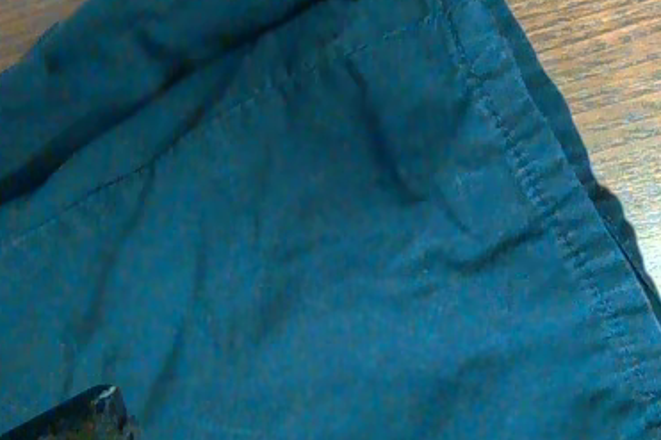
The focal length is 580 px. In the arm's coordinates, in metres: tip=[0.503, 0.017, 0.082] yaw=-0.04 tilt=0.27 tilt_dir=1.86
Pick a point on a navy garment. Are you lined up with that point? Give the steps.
Navy garment: pixel (255, 214)
Where the gripper would land: (420, 279)
Gap right in the image ≈ -0.050 m
Gap up in the image ≈ 0.018 m
Image right, in the arm's axes = (cos(yaw), sin(yaw)) = (cos(-0.04), sin(-0.04)) = (0.999, -0.040)
Image up, in the arm's axes = (-sin(yaw), cos(yaw)) = (0.040, 0.999)
Move = gap right × image right + gap up × image up = -0.050 × (0.999, -0.040) + 0.018 × (0.040, 0.999) = (-0.049, 0.020) m
New position = tip + move = (0.503, 0.017) + (-0.049, 0.020) = (0.454, 0.037) m
Length of the move = √((-0.049)² + 0.020²) = 0.053 m
Lined up (within 0.02 m)? 0.053 ≥ 0.02, so no
